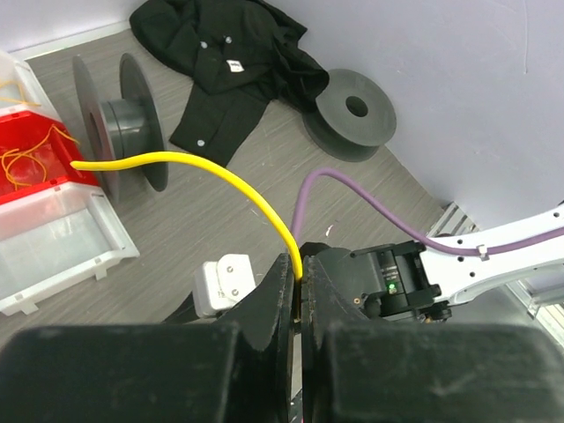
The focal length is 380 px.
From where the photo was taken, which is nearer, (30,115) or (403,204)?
(30,115)

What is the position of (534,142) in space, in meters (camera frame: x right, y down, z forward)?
(0.483, -0.132, 0.699)

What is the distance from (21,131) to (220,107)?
33.1cm

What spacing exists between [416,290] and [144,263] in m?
0.405

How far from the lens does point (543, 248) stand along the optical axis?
0.347 meters

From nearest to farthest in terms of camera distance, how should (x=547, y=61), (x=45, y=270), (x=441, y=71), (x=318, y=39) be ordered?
(x=45, y=270) < (x=547, y=61) < (x=441, y=71) < (x=318, y=39)

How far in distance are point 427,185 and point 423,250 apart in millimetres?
548

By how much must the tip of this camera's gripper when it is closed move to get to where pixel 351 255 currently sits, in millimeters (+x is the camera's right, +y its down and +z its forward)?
(54, 19, 175)

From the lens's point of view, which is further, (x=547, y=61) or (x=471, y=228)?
(x=471, y=228)

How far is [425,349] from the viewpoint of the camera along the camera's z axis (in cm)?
3.2

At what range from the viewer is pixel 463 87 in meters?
0.736

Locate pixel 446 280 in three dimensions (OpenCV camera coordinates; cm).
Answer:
(16.0, 6.7, 36.1)

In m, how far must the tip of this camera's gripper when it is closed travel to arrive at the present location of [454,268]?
0.271

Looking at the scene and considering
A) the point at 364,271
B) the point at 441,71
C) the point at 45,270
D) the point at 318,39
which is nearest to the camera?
the point at 364,271

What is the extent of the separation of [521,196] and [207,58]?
70.2cm

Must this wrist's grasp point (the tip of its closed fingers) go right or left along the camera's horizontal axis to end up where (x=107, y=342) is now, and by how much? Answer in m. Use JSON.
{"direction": "left", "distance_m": 0.021}

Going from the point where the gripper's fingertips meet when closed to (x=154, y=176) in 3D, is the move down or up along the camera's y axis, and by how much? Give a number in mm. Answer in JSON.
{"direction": "up", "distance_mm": 71}

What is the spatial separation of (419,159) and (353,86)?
229 millimetres

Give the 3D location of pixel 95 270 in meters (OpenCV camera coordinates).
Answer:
(-0.248, 0.079, 0.519)

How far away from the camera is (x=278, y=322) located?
0.080m

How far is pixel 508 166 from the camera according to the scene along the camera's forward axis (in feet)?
2.483

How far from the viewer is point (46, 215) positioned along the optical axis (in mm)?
543

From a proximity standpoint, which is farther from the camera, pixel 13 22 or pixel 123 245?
pixel 13 22

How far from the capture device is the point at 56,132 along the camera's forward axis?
0.567 m

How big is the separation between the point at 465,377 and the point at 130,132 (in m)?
0.546

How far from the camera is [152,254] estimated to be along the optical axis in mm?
599

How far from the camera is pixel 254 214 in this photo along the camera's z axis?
69.0 centimetres
